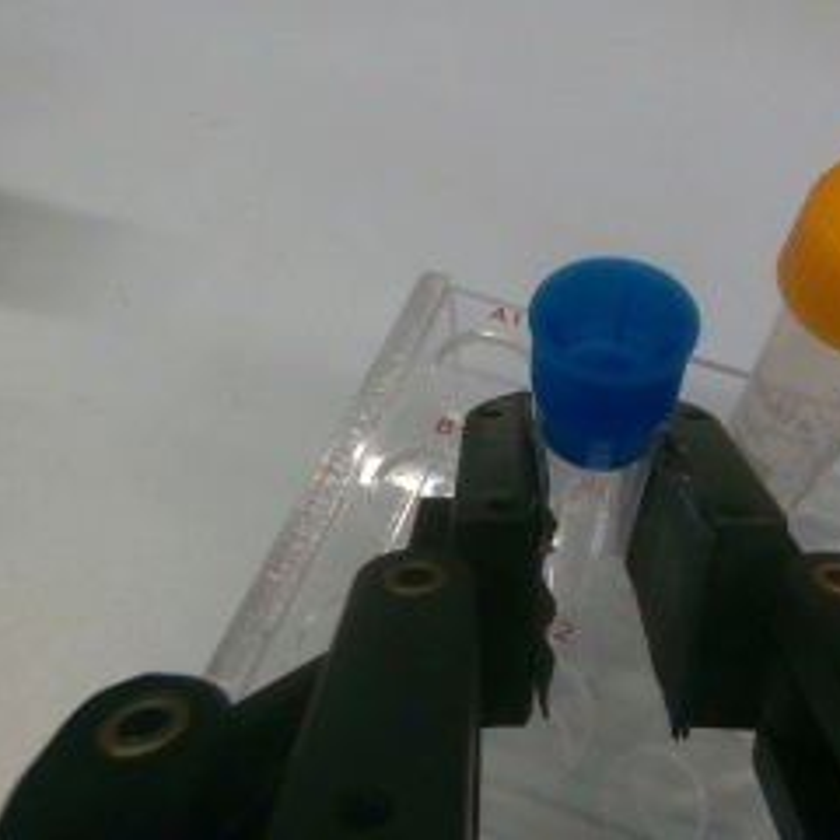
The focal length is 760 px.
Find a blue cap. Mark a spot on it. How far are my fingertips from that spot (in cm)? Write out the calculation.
Where the fingertips would meet: at (570, 463), depth: about 11.2 cm
Blue cap: at (617, 323), depth: about 6.5 cm
Forward = object depth - fingertip depth = 6.5 - 11.2 = -4.7 cm
Right of the fingertips: about 0.0 cm
Down from the fingertips: about -1.5 cm
Total distance = sqrt(forward^2 + right^2 + down^2) = sqrt((-4.7)^2 + 0.0^2 + (-1.5)^2) = 4.9 cm
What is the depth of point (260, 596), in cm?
17.6
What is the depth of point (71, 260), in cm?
22.9
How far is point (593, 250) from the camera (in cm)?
23.3
